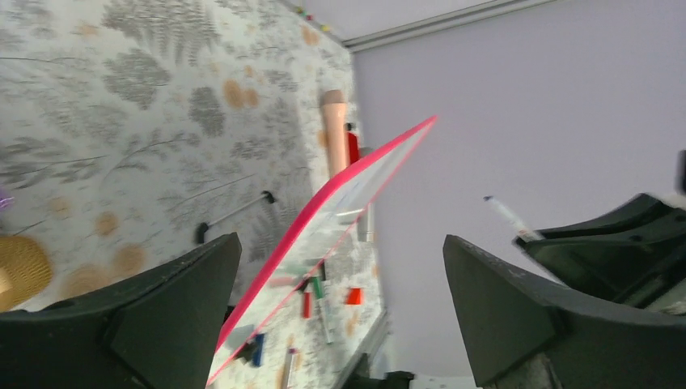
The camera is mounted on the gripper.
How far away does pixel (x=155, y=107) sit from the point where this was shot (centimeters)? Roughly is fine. 35 cm
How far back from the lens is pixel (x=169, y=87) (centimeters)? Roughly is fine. 37 cm
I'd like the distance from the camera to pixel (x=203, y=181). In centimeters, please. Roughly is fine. 40 cm
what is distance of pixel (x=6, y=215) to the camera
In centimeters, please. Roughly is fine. 23 cm
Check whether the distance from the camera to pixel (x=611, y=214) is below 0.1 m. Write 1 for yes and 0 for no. 0
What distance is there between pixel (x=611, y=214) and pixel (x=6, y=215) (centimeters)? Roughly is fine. 47 cm
